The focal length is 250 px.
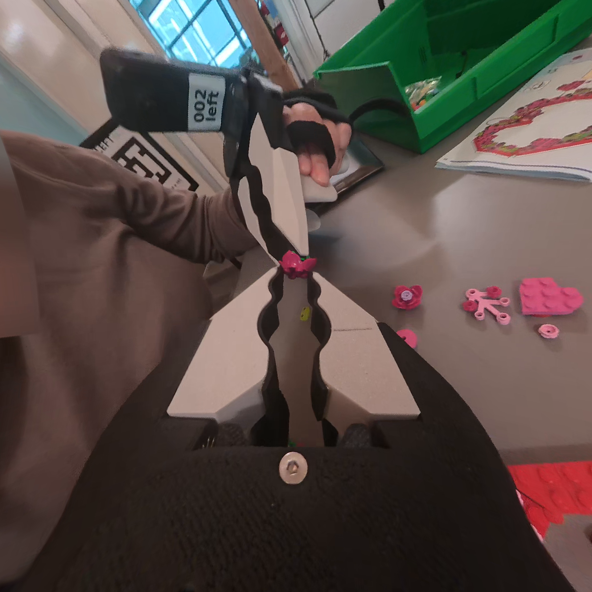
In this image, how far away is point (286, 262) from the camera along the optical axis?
5.70 inches

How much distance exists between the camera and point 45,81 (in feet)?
5.769

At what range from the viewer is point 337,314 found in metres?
0.100

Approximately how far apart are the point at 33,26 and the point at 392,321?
3273 millimetres

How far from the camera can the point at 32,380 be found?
0.183 meters

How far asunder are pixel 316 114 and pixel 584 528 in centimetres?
25.8

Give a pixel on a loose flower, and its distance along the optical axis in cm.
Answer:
(407, 296), 18.4 cm

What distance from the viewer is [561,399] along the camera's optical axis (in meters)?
0.119

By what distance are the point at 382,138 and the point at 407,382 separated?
0.400 meters

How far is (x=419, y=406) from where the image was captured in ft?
0.215

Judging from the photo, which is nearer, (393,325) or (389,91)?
(393,325)

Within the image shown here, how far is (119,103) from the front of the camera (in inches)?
6.44

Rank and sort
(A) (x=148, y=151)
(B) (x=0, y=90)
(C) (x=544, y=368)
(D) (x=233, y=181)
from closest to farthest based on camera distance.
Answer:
(C) (x=544, y=368) < (D) (x=233, y=181) < (A) (x=148, y=151) < (B) (x=0, y=90)

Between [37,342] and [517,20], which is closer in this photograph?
[37,342]

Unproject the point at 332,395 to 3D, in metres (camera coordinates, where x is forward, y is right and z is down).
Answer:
(0.069, 0.010, 0.028)

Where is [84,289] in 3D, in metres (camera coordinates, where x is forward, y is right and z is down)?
(0.228, -0.195, -0.006)

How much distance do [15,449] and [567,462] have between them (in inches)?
12.20

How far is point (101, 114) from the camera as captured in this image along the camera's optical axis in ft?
6.749
